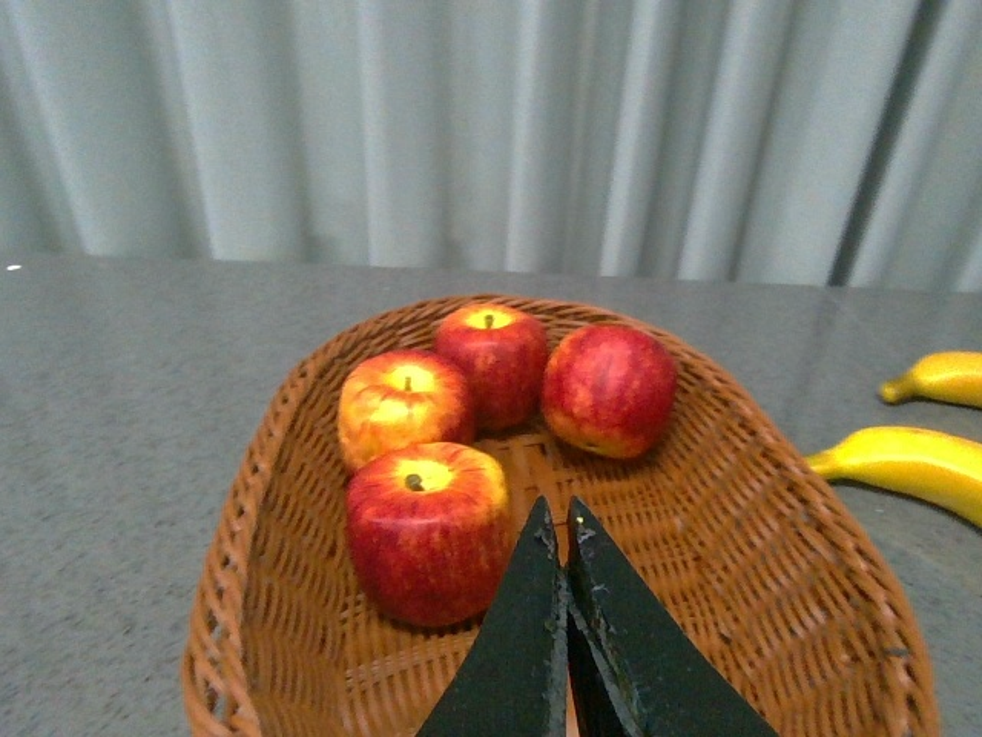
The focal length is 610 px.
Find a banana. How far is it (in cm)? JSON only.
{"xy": [932, 467], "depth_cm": 33.4}
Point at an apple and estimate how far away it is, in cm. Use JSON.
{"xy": [431, 533], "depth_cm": 22.1}
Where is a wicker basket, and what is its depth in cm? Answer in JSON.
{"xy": [738, 536], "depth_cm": 27.6}
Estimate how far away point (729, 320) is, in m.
0.56
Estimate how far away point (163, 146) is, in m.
0.62
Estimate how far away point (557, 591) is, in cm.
7.7
